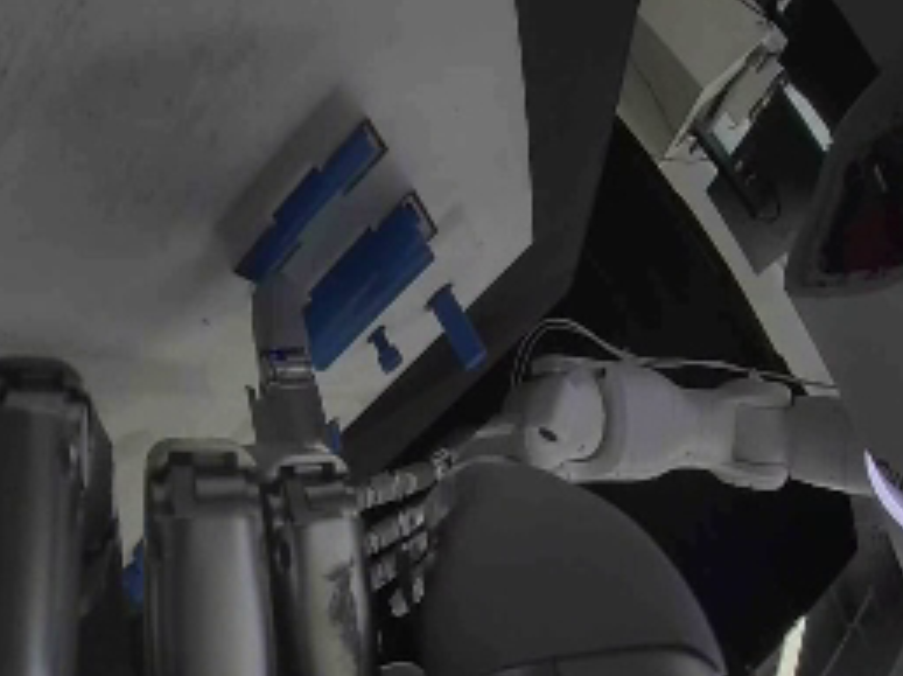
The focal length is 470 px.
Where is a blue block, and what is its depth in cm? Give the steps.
Pixel: (362, 145)
Edges: (244, 274), (377, 130)
Span in pixels = √((377 - 244)² + (274 - 130)²) = 196 px
Real span ≈ 6.0 cm
Depth = focal length · real span / span in pixels = 470 · 6.0 / 196 = 14.4 cm
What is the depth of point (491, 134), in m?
0.221
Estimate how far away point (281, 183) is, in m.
0.154
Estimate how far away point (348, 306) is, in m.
0.183
